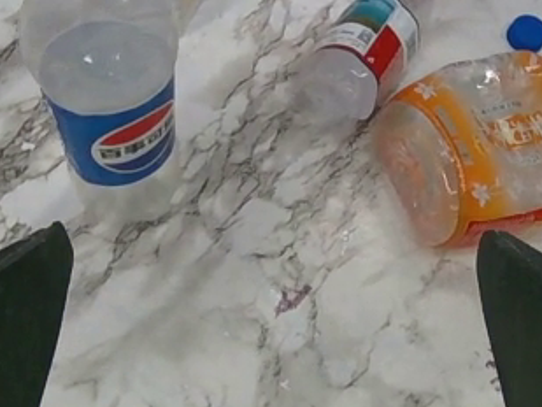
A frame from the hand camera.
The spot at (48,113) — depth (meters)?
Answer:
Roughly 0.468 m
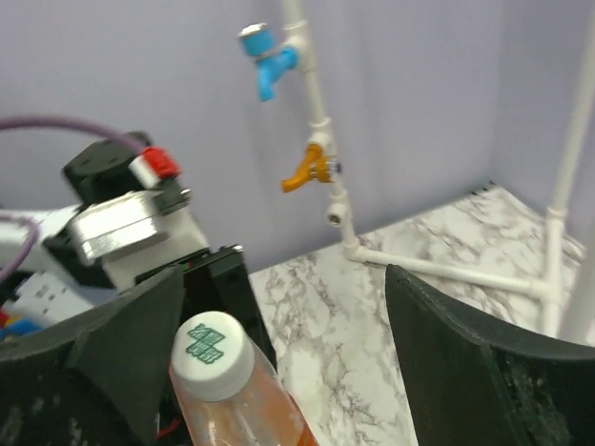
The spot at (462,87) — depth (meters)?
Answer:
Roughly 0.754 m
